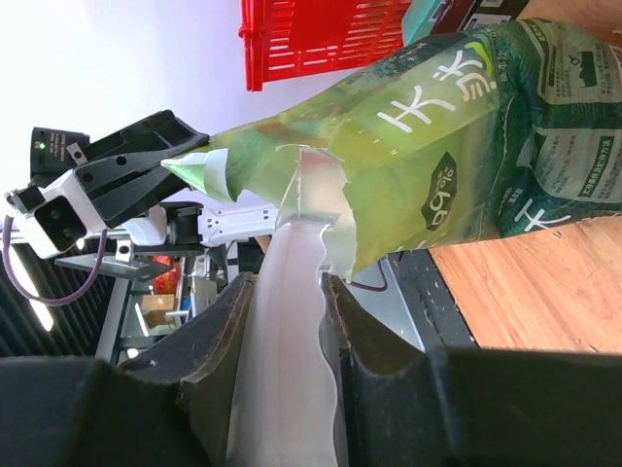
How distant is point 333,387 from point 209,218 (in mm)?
661

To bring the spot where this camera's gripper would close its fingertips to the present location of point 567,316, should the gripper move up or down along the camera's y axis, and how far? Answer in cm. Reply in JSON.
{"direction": "down", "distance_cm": 5.0}

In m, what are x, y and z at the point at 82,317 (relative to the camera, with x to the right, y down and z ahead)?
(-2.336, 0.858, 4.103)

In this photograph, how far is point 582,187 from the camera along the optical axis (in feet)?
0.83

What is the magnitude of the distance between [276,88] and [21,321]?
3.34 m

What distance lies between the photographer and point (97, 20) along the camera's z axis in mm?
742

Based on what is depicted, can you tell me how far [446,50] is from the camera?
0.23m

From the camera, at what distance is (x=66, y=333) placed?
3.84 meters

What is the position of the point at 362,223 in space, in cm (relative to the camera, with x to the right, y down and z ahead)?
(2.3, -0.5, 19.7)

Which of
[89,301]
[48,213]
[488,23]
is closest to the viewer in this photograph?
[48,213]

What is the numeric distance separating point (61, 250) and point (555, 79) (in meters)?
0.37

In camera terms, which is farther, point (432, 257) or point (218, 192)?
point (432, 257)

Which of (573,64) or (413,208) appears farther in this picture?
(573,64)

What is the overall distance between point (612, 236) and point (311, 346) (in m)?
0.28

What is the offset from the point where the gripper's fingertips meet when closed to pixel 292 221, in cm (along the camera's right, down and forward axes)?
(0.7, -2.2, 1.3)

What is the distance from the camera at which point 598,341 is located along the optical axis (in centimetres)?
31.9

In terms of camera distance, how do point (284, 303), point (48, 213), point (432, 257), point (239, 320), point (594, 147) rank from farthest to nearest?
point (432, 257) > point (48, 213) > point (594, 147) > point (284, 303) > point (239, 320)

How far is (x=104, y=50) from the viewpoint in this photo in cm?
77.6

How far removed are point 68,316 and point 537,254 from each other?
4374 mm

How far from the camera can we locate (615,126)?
23.8 cm

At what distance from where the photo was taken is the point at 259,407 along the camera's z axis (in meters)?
0.10

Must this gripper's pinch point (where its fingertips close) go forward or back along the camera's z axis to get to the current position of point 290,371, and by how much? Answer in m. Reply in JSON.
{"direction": "back", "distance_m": 0.045}

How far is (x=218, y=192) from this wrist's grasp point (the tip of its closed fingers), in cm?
11.5

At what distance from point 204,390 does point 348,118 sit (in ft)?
0.58

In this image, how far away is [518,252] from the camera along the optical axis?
405 mm

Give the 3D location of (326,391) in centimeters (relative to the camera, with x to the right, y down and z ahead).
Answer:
(0.3, 3.8, 10.0)

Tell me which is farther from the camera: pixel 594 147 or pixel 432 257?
pixel 432 257
